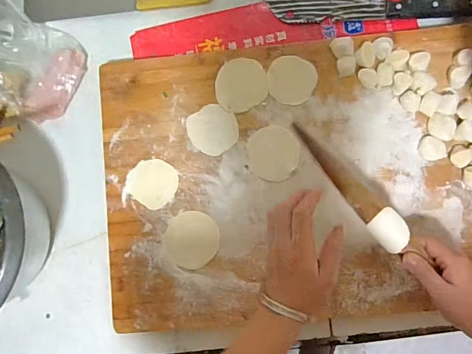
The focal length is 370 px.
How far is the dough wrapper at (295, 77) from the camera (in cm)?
50.5
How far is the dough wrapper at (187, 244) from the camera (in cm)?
50.5
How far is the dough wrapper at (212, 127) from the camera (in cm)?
50.8
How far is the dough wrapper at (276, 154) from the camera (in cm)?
50.2
